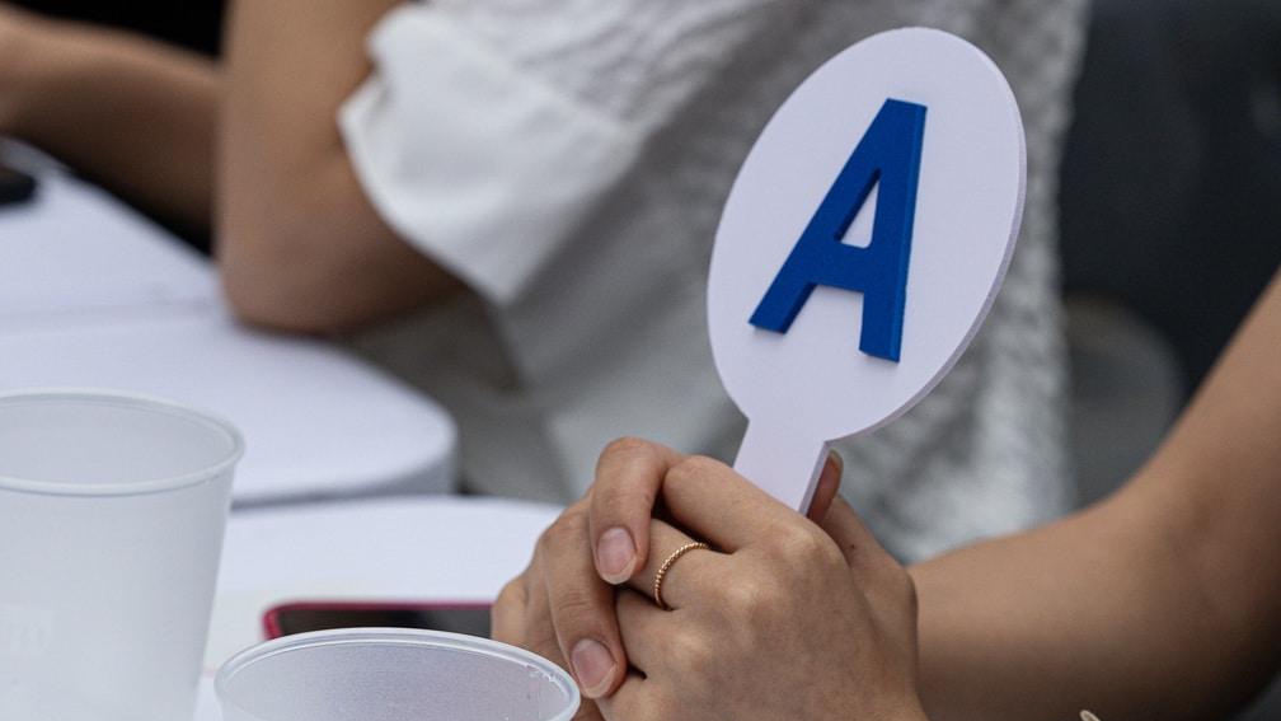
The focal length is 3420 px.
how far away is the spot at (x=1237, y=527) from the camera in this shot It's about 101.3 centimetres away.
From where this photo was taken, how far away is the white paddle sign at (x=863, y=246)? The camera is 76.8 centimetres from the white paddle sign at (x=863, y=246).
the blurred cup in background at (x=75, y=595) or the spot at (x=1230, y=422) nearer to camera The blurred cup in background at (x=75, y=595) is in front.
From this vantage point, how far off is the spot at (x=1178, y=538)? The depth is 100.8 centimetres.
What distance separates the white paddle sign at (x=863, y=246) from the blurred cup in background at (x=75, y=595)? Looks like 19.8 centimetres.
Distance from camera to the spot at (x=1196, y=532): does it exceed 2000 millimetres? no
